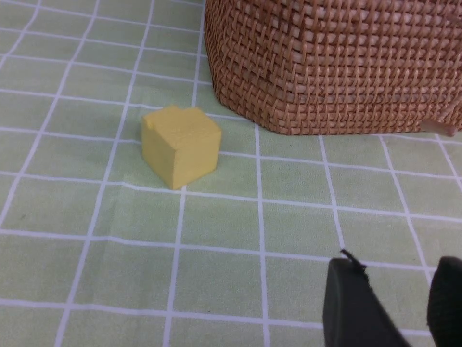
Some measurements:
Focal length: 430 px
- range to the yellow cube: 9.7 in.
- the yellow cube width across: 1.9 in.
